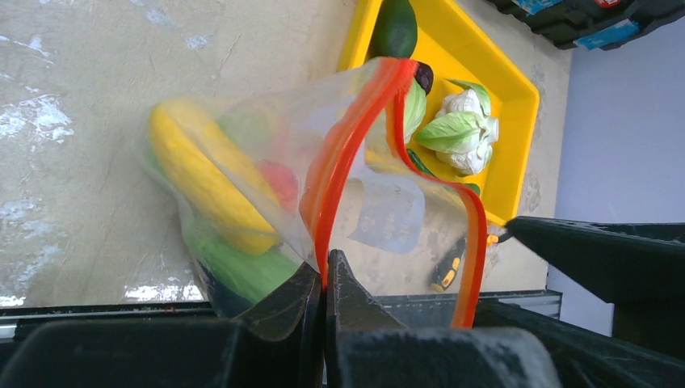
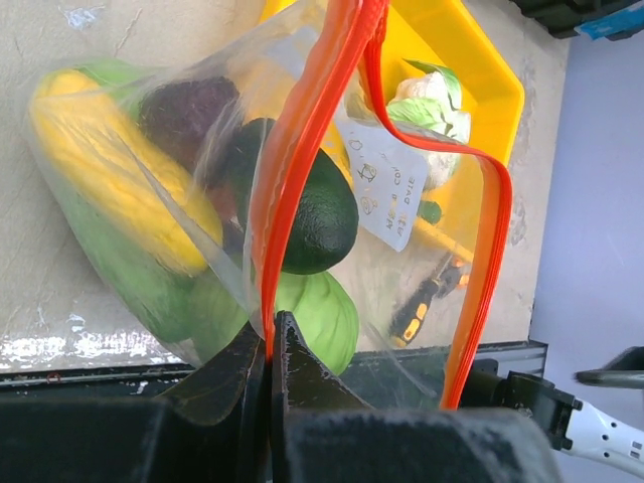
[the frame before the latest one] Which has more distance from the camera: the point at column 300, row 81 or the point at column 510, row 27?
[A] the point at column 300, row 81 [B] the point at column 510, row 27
[B] the point at column 510, row 27
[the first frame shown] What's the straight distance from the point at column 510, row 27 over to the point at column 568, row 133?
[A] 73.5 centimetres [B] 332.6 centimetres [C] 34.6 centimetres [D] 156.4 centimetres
[C] 34.6 centimetres
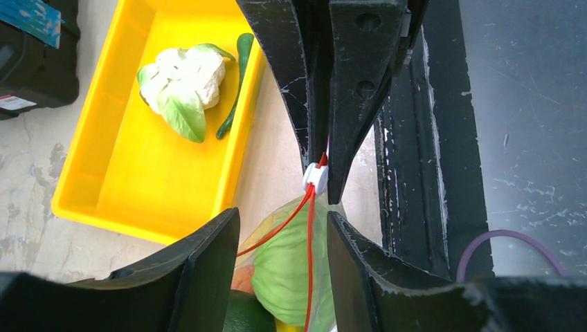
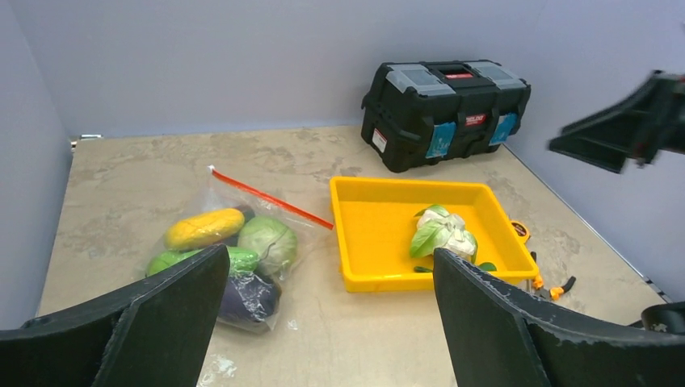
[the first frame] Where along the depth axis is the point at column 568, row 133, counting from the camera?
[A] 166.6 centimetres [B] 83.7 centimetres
[B] 83.7 centimetres
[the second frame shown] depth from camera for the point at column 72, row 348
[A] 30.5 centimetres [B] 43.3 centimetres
[A] 30.5 centimetres
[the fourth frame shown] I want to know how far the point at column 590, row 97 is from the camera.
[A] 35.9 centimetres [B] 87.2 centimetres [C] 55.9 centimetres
[B] 87.2 centimetres
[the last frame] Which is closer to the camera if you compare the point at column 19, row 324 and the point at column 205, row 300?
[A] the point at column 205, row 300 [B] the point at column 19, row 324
[A] the point at column 205, row 300
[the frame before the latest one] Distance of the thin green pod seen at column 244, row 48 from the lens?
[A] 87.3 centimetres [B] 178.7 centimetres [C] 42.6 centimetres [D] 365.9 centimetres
[C] 42.6 centimetres
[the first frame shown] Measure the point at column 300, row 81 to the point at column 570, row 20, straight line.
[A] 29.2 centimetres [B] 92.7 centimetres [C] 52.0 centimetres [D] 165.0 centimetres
[C] 52.0 centimetres
